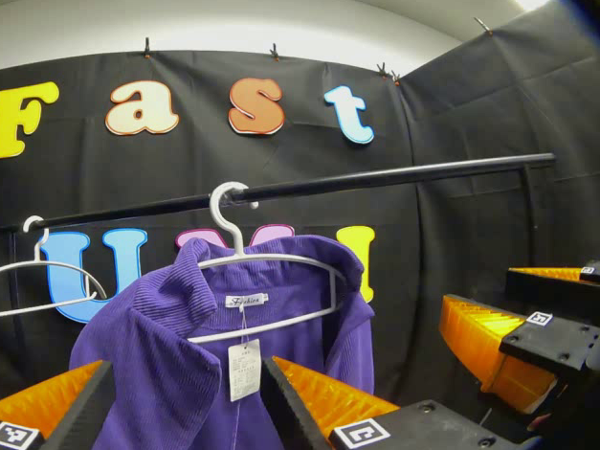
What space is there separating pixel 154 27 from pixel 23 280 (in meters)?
1.424

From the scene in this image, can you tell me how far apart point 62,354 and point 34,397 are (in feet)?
2.892

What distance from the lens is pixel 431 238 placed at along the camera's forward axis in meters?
1.105

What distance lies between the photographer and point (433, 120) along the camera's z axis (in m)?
1.110

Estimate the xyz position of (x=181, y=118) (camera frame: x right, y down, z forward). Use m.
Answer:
(-0.356, -0.392, 0.867)

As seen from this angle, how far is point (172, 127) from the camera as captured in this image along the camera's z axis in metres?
0.852

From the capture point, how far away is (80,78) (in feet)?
2.385

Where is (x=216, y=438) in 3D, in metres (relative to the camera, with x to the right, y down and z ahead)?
(-0.078, 0.334, 0.318)

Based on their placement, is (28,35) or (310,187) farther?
(28,35)

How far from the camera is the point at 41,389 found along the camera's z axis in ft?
0.258

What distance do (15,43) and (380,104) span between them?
73.56 inches

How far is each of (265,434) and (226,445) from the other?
60 mm

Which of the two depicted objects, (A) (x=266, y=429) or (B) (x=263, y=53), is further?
(B) (x=263, y=53)

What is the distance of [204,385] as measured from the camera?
0.252m

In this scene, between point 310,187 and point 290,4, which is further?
point 290,4

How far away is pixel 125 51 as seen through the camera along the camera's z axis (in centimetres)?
83.3

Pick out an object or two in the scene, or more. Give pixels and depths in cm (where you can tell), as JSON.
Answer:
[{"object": "white hanger", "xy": [270, 258]}, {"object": "black rail", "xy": [340, 186], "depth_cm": 33.7}, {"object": "purple jacket", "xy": [196, 408], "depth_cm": 25.7}, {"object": "paper tag", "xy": [244, 370], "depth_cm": 34.5}]

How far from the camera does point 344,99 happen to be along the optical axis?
111.2 centimetres
